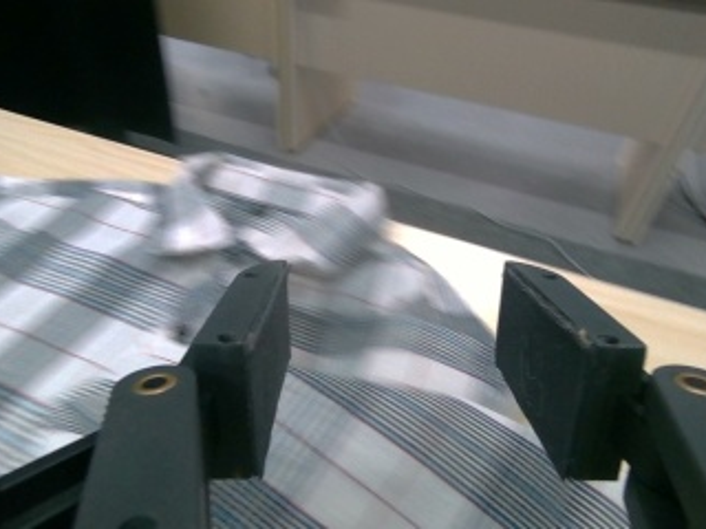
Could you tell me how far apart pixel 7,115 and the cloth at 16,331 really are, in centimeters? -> 31.8 centimeters
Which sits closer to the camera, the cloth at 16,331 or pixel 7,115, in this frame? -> The cloth at 16,331
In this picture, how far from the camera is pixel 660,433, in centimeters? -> 6.3 centimeters
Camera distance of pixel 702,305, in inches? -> 52.0 inches
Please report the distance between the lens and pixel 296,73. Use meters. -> 1.645 meters
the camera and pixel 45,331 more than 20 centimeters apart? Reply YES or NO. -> YES
